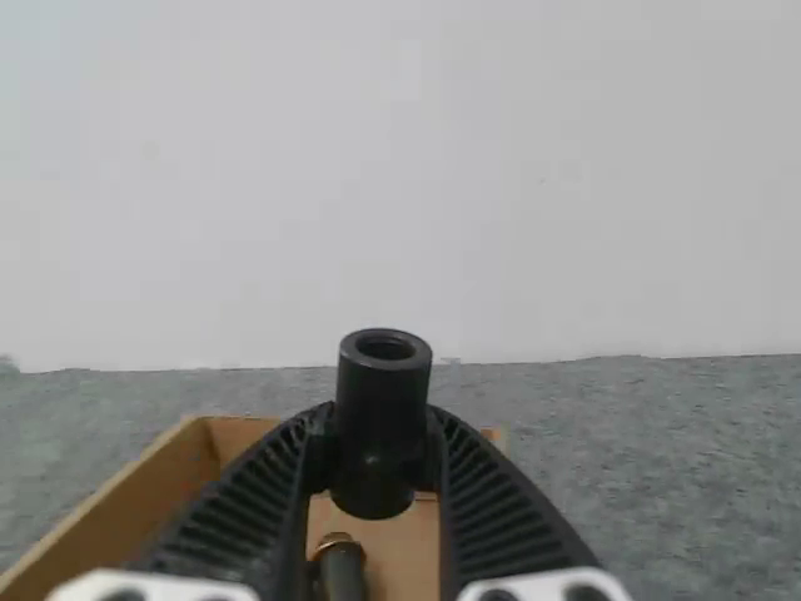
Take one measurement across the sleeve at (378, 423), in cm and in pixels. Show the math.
True size ≈ 1.8 cm
Edge pixels: (335, 419), (426, 428)
Size in the image = sqrt((426 - 335)^2 + (428 - 419)^2) = 91 px
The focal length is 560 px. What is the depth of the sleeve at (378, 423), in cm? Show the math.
Depth = focal length * true size / size in the image = 560 * 1.8 / 91 = 11.1 cm
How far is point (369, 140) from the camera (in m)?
0.368
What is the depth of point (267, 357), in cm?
41.9
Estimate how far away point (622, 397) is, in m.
0.342
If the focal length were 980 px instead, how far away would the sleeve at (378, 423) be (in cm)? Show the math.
Depth = focal length * true size / size in the image = 980 * 1.8 / 91 = 19.4 cm
